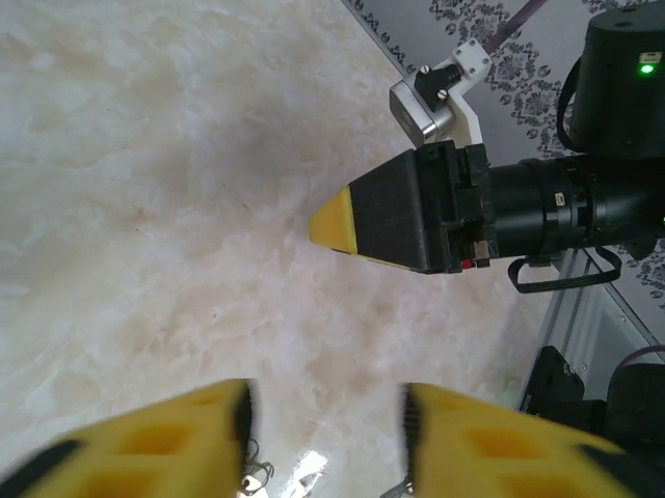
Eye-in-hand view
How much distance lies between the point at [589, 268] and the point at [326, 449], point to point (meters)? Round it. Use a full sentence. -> A straight line from the point at [589, 268] to the point at [326, 449] would be 0.49 meters long.
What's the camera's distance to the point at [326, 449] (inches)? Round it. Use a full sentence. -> From where the picture was taken, the point at [326, 449] is about 12 inches away.
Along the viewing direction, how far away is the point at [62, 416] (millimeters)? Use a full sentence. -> From where the picture was taken, the point at [62, 416] is about 224 millimeters away.
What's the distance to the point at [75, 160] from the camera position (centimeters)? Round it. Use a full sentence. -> The z-distance from the camera to the point at [75, 160] is 28 centimeters.
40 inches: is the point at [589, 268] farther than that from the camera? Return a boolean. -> false
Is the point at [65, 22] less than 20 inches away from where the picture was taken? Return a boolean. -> true
